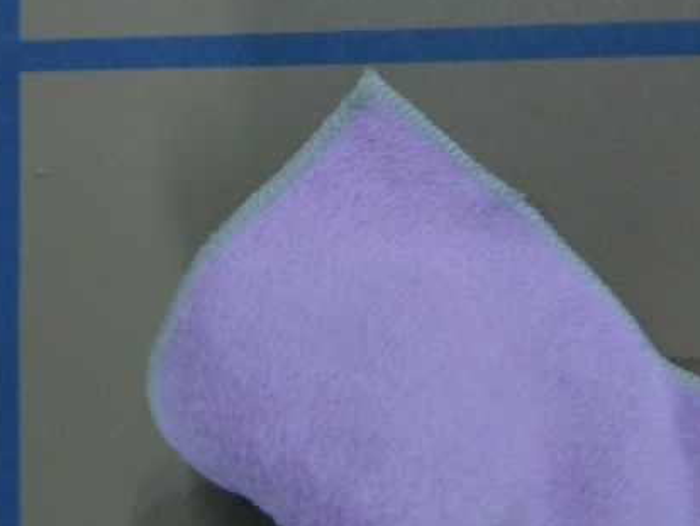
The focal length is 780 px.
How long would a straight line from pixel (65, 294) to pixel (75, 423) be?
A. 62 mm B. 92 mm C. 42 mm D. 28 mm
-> C. 42 mm
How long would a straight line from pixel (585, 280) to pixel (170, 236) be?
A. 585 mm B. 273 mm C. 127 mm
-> C. 127 mm
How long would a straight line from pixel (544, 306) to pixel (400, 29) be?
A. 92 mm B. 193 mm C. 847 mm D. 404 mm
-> A. 92 mm
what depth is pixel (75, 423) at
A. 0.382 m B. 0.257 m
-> B. 0.257 m
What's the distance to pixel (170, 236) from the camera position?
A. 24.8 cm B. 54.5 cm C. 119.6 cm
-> A. 24.8 cm
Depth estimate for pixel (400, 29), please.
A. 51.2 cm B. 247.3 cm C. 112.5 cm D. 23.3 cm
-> D. 23.3 cm
